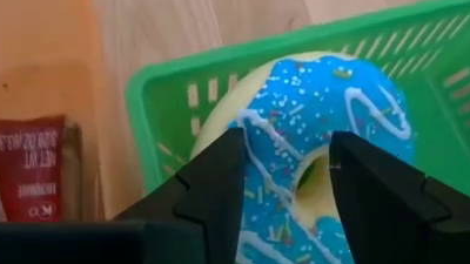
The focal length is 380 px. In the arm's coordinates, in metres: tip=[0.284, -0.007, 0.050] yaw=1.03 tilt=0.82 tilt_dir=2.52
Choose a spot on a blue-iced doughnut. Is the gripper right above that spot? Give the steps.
Blue-iced doughnut: at (311, 160)
Going straight down, the gripper lands at: (285, 142)
Gap right in the image ~ 0.007 m
Gap up in the image ~ -0.005 m
Image right, in the arm's axes = (cos(yaw), sin(yaw)) = (cos(1.03), sin(1.03)) = (0.515, 0.857)
Image up, in the arm's axes = (-sin(yaw), cos(yaw)) = (-0.857, 0.515)
Move = gap right * image right + gap up * image up = 0.007 * (0.515, 0.857) + (-0.005) * (-0.857, 0.515) = (0.008, 0.003) m
New position = tip + move = (0.284, -0.007) + (0.008, 0.003) = (0.292, -0.004) m
Length of the move = sqrt(0.008**2 + 0.003**2) = 0.009 m
Lined up (within 0.02 m)? 0.009 < 0.02, so yes
